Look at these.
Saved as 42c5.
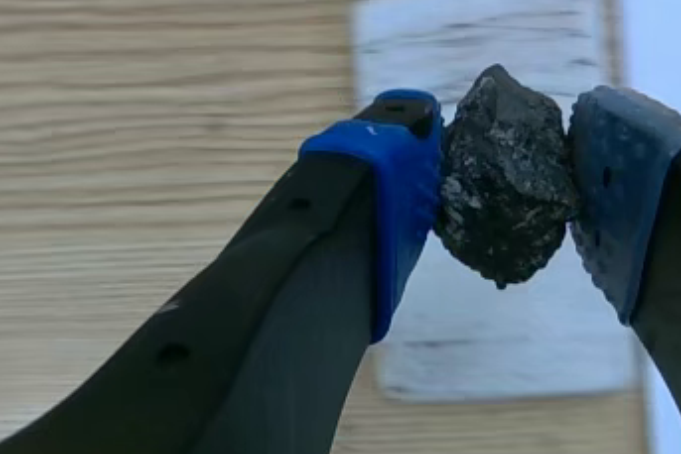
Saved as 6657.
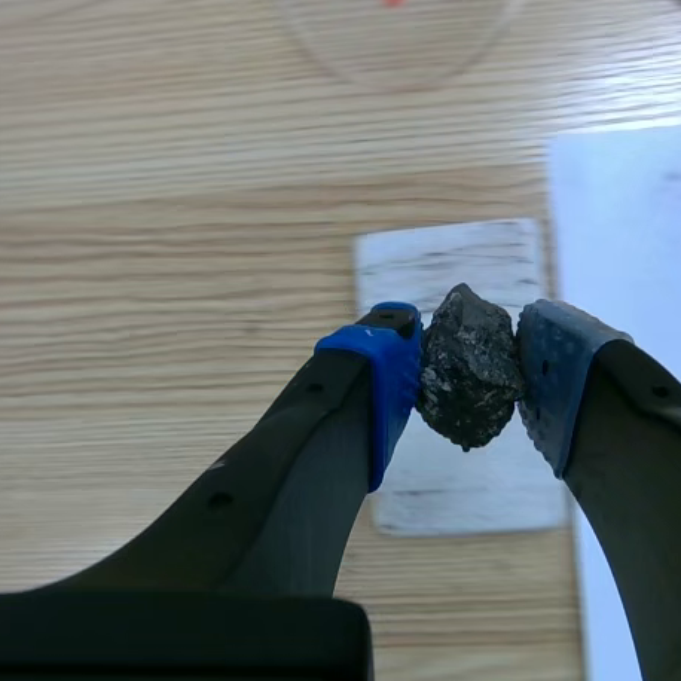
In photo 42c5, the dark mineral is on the right.
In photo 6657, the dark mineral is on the right.
